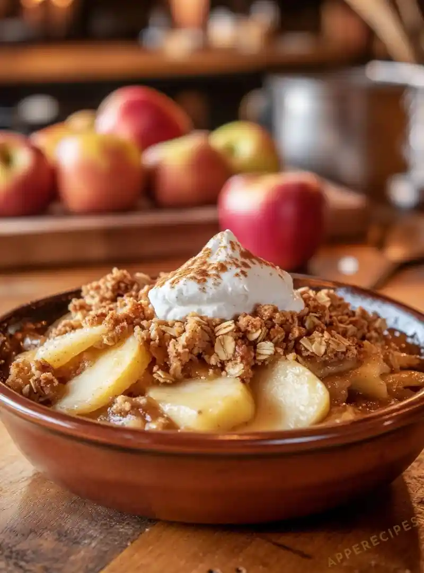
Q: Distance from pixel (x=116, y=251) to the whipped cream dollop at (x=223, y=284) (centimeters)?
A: 40.5 centimeters.
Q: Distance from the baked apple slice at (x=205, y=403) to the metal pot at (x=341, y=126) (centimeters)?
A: 68.6 centimeters.
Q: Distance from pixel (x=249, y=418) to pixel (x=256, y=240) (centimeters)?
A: 41.3 centimeters.
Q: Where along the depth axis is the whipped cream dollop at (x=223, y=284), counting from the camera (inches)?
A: 23.2 inches.
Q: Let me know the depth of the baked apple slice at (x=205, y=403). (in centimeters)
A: 54.4 centimeters.
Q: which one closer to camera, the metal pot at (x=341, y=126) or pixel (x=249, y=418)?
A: Pixel (x=249, y=418).
